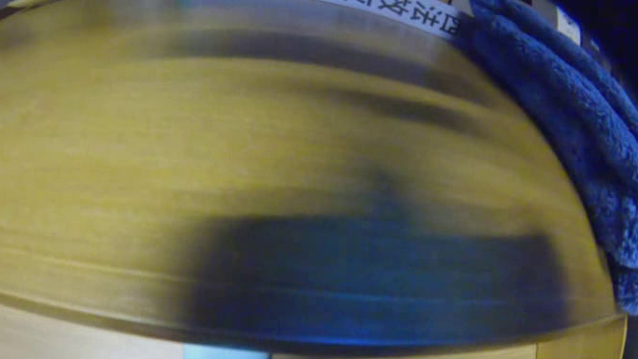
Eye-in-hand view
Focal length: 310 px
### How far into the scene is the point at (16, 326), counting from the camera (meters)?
0.099 meters

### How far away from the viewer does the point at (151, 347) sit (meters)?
0.120 meters

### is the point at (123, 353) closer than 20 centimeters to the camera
yes

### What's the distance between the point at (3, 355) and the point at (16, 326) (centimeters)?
2.8 centimeters

